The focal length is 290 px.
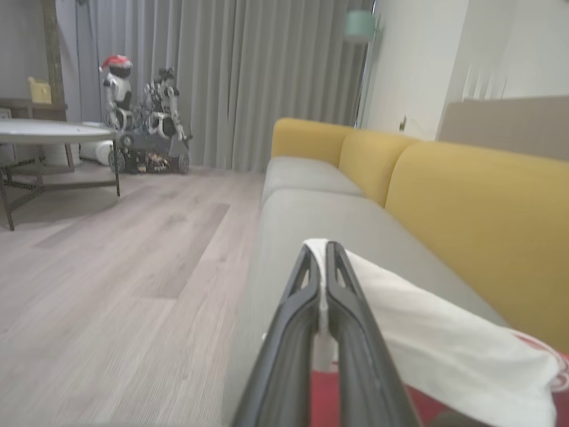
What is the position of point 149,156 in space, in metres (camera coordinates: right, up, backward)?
(-1.239, 0.528, -2.868)

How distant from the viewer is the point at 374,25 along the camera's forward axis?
265.2cm

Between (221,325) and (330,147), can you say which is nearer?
(221,325)

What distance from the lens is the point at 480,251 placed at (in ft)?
2.320

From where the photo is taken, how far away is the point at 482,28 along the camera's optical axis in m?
1.395

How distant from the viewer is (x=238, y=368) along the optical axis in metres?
0.457

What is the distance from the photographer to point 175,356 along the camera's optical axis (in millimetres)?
844

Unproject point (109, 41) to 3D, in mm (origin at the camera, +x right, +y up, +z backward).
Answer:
(-1777, 1751, -3176)

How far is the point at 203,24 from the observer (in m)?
3.130

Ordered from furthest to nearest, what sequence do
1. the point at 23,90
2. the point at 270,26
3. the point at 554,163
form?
the point at 270,26 → the point at 23,90 → the point at 554,163

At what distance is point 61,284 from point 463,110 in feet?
6.200

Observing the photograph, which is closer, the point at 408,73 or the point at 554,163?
the point at 554,163

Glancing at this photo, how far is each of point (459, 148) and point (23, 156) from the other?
322.8cm

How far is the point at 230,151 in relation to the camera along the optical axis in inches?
137.13

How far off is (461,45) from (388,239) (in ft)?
4.116

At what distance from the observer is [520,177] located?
25.27 inches

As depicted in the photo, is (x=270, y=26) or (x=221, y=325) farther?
(x=270, y=26)

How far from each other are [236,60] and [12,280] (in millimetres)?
2859

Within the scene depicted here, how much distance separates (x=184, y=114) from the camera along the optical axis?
3.382m

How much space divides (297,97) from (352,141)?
4.544 feet

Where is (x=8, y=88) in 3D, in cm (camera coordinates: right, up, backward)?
(-211.6, 95.8, -240.4)

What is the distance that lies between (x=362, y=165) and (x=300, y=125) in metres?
0.972

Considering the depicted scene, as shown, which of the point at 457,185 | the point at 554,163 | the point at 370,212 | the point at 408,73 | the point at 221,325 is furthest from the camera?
the point at 408,73
